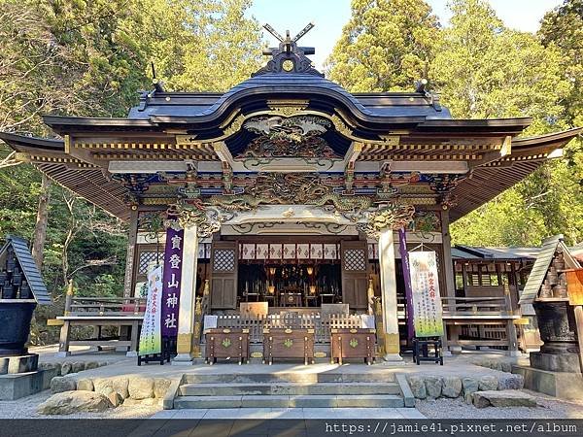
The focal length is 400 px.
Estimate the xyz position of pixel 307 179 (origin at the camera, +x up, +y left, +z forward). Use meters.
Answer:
(0.86, -0.35, 8.73)

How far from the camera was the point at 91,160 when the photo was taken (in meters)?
7.95

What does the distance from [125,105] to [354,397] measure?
18095 mm

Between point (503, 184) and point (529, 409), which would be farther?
point (503, 184)

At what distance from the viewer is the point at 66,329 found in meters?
9.42

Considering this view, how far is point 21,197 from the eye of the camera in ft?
52.0

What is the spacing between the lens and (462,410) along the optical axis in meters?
5.56

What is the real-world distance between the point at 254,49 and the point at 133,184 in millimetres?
19592

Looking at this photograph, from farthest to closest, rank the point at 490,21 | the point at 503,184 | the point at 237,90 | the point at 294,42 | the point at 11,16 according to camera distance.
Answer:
the point at 490,21 → the point at 11,16 → the point at 503,184 → the point at 294,42 → the point at 237,90

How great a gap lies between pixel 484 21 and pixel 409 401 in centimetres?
2107

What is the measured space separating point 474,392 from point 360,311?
476 centimetres

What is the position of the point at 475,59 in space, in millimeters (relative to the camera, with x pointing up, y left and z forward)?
(7869, -9120, 19672)

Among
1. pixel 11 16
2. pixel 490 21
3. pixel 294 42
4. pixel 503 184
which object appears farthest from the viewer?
pixel 490 21

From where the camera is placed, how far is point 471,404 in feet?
19.2

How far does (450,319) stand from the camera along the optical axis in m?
9.36

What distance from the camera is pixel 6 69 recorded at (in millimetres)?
13680

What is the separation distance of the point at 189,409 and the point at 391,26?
2458 centimetres

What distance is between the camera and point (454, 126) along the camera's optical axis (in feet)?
23.7

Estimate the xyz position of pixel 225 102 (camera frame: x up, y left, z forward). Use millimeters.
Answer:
(2037, 1151, 6969)

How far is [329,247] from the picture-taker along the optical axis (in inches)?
452

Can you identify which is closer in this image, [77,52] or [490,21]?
[77,52]

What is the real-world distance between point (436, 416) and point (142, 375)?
4.44 m

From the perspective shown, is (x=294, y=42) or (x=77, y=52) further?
(x=77, y=52)
